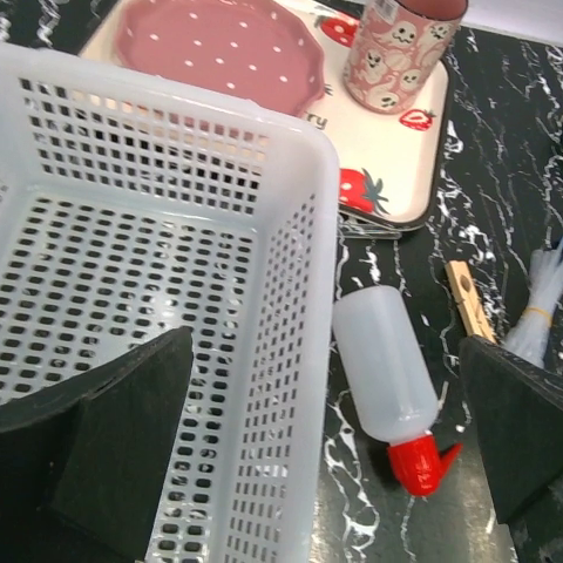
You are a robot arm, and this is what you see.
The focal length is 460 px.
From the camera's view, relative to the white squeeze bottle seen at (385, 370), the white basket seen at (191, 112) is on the left.
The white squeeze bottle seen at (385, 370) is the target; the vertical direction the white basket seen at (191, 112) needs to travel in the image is down.
